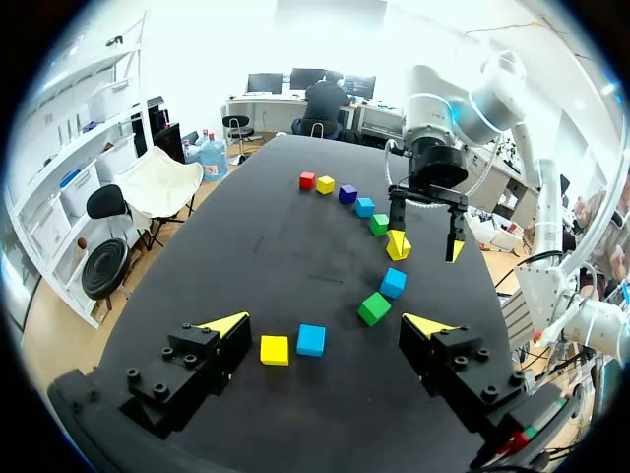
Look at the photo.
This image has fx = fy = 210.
**Question:** how far apart the purple cube at (346,193) and point (307,236)
**Answer:** 143 mm

**Question:** does point (233,111) exceed 5100 mm in distance from the camera
Yes or no?
**Answer:** no

**Question:** Let me know the depth of point (256,336).
**Answer:** 238 mm

**Question:** Judging from the image, how far is point (233,111) from point (251,382)?
**Answer:** 3451 mm

**Question:** How far apart, point to point, are point (172,273) and point (256,336)?
**Answer:** 185 mm

**Question:** How far off is point (283,283) from point (411,393)?
**Answer:** 245 mm

**Question:** I'd like the distance from the camera to the purple cube at (346,193).
**Answer:** 450 mm

